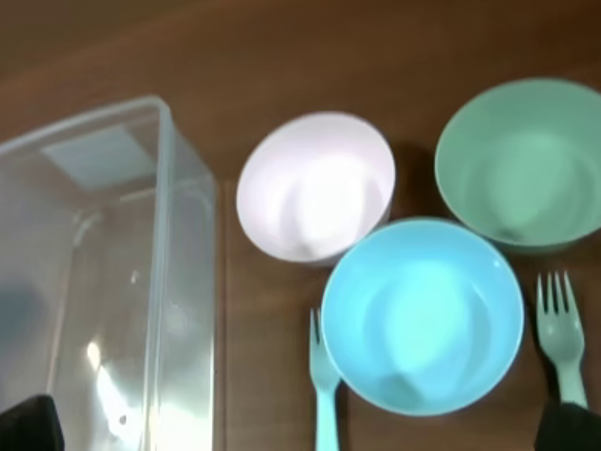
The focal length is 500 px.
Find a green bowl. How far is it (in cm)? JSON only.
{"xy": [540, 145], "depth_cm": 36.6}
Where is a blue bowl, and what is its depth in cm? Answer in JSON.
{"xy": [425, 311], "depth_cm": 34.2}
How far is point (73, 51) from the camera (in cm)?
60.9
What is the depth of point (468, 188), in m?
0.369
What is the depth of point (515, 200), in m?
0.355
